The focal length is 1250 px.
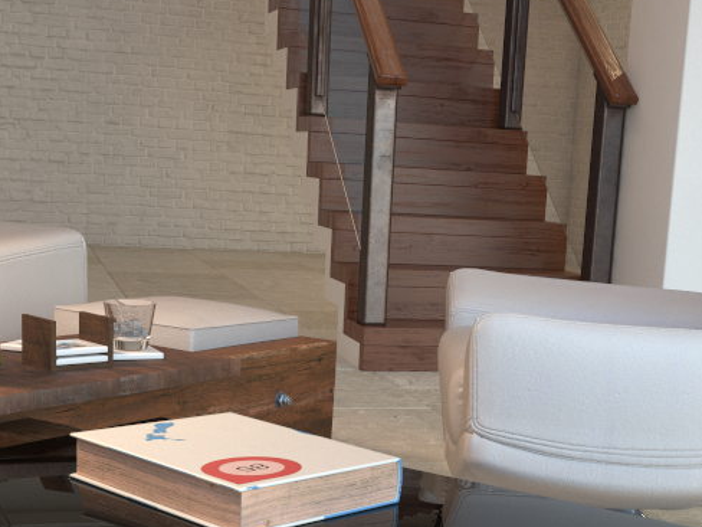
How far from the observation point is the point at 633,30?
4.75m

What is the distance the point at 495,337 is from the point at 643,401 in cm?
25

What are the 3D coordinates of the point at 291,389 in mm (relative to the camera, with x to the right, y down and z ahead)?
(-125, 267, 2646)

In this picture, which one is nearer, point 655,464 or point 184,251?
point 655,464

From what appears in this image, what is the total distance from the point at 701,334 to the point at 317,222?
3.43 metres

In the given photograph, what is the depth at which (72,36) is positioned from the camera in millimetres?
9534

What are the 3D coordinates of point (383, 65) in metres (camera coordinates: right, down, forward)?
(0.12, -0.68, 4.48)

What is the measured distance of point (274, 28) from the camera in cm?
625

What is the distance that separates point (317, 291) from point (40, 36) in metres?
3.52

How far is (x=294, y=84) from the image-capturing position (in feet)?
19.0

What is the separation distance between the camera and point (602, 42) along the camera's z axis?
492cm

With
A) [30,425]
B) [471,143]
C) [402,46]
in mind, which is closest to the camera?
[30,425]

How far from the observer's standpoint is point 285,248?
33.0ft

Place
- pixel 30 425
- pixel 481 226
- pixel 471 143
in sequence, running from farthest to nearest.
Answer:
pixel 471 143
pixel 481 226
pixel 30 425

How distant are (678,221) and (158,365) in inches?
107

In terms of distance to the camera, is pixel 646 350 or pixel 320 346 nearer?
pixel 646 350

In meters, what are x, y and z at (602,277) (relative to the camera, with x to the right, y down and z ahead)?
(0.97, 0.05, 4.81)

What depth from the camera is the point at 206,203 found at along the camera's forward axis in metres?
9.87

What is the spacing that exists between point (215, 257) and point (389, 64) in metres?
4.89

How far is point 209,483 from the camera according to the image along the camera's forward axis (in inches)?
54.0

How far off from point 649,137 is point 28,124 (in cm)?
601

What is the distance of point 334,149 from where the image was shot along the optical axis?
523cm

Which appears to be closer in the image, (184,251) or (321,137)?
(321,137)
